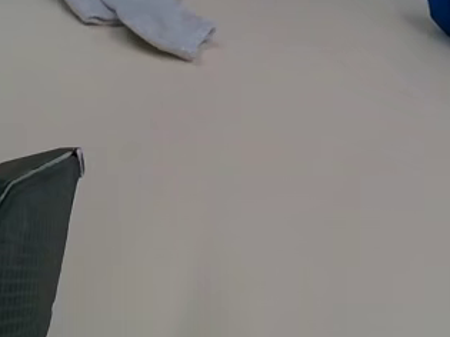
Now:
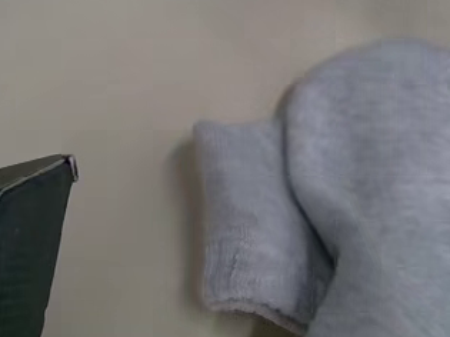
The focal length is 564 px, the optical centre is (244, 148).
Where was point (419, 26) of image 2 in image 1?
[187, 156]
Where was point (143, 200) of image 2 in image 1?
out of view
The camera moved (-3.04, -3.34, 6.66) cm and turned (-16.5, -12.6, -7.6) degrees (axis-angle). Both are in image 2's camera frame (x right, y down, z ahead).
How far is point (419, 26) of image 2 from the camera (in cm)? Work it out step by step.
Same point in image 1: (187, 156)
Lens distortion: small
Corrected for the turn = (187, 156) rotated by (16.5, 12.6, 7.6) degrees = (323, -10)
Parallax in x = 323 - 419 = -96 px
Pixels from centre = 323 - 244 = 79 px
Depth = (focal length * move right - pixels from centre * move ahead) / parallax = (564 * (-3.04) - 79 * 6.66) / (-96) = (-1714.56 - 526.14) / (-96) = -2240.7 / (-96) = 23.3 cm
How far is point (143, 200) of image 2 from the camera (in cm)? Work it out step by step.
Same point in image 1: out of view, so can't triangulate
Estimated depth ≈ 15.1 cm
